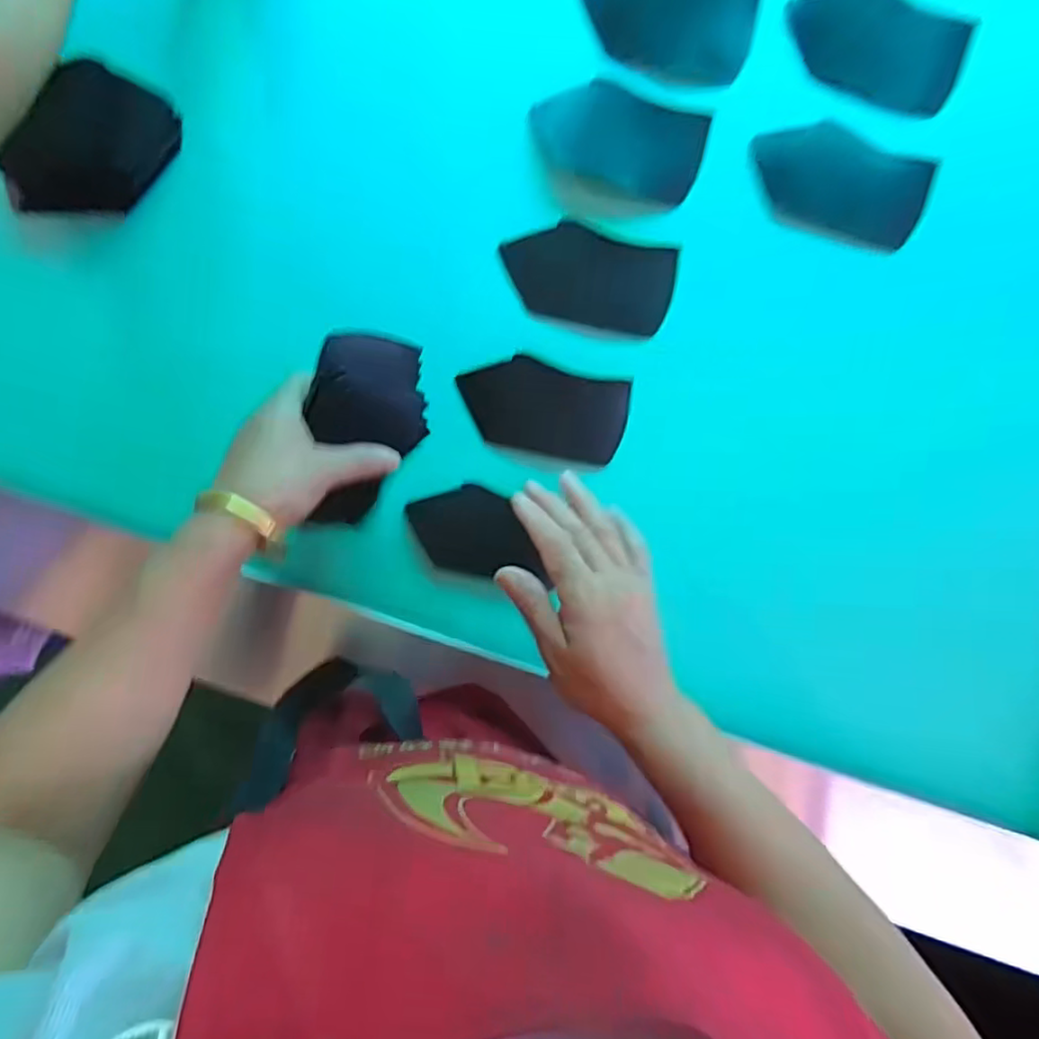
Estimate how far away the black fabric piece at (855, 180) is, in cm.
49.3
